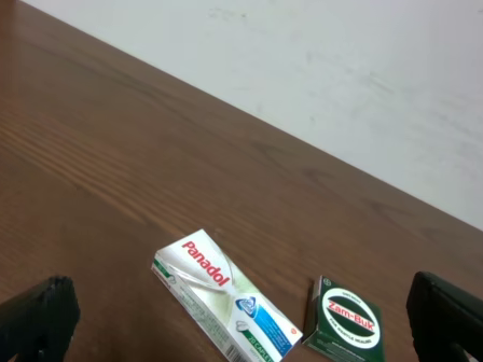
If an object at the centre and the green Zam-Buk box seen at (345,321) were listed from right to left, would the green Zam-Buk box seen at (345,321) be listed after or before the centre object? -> Before.
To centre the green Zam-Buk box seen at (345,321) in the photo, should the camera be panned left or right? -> Right.
